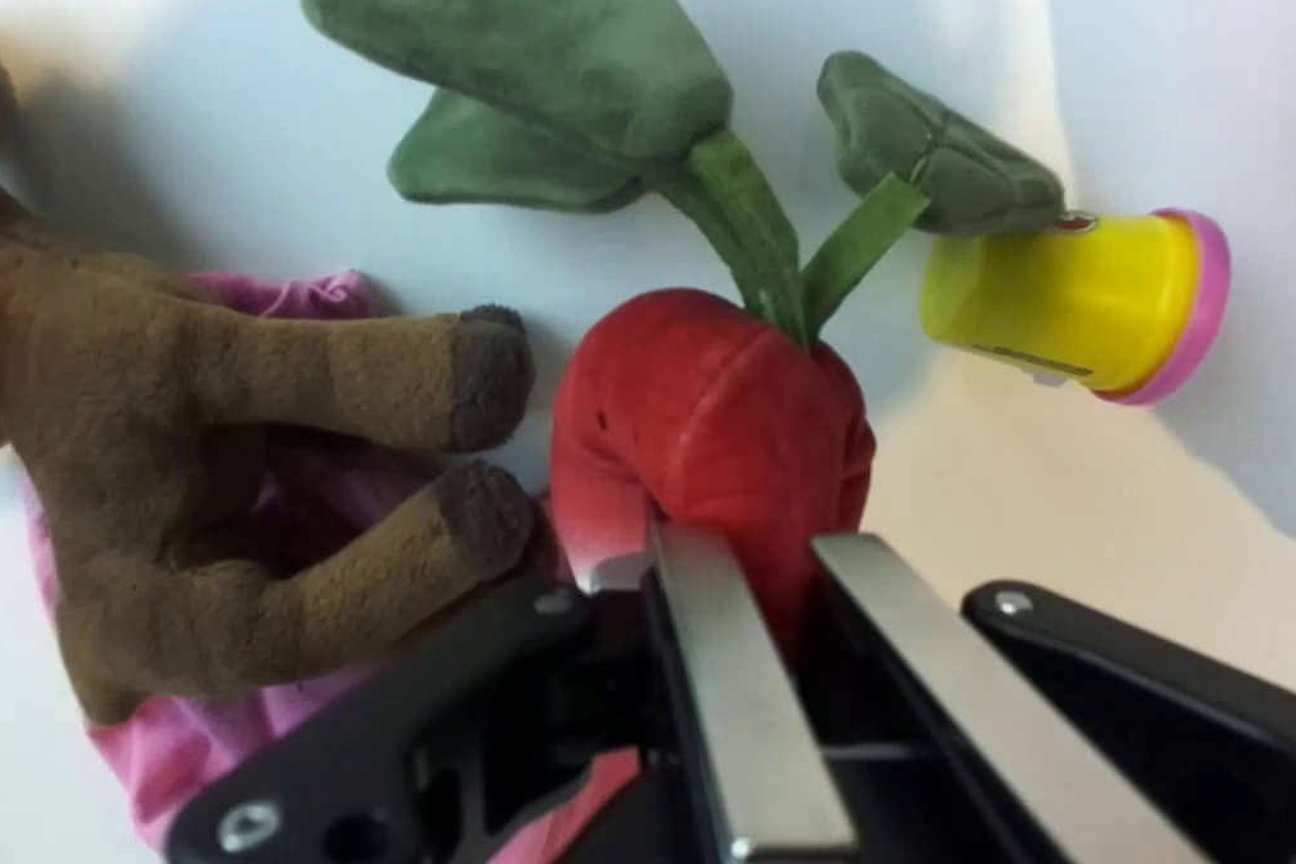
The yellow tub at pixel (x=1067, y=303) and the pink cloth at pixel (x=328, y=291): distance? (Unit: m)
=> That's roughly 0.189m.
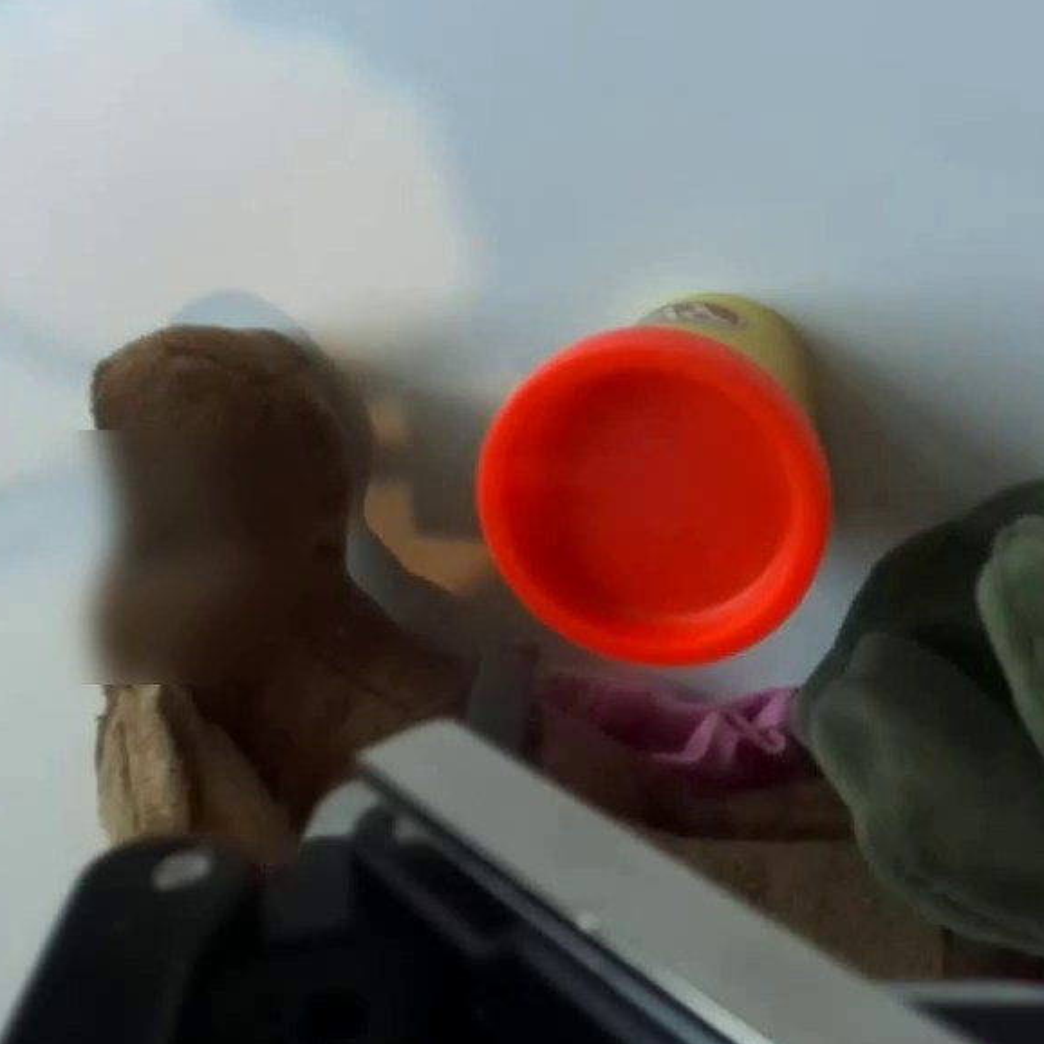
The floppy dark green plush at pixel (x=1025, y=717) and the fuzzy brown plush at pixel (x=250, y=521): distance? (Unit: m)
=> That's roughly 0.129m.
